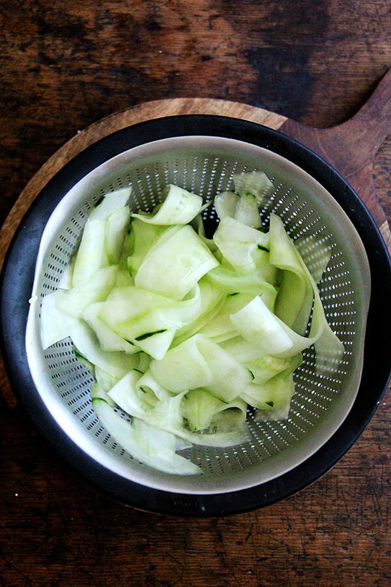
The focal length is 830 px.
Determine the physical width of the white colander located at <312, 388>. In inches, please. 9in
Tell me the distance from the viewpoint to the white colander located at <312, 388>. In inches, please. 23in
